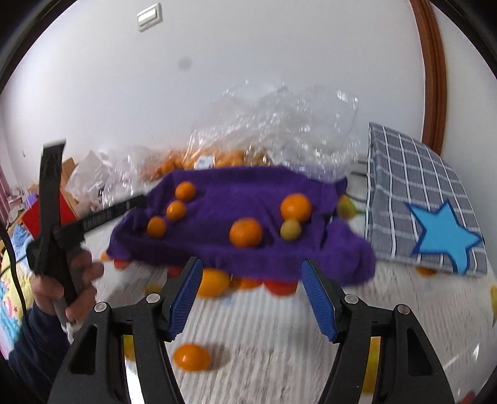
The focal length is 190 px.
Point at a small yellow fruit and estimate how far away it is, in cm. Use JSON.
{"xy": [290, 230], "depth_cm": 23.5}
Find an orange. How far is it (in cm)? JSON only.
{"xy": [245, 232], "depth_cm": 23.1}
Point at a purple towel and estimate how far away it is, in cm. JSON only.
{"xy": [228, 195], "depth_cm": 35.2}
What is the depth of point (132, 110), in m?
0.490
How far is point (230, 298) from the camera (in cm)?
19.7
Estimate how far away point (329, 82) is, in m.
0.379
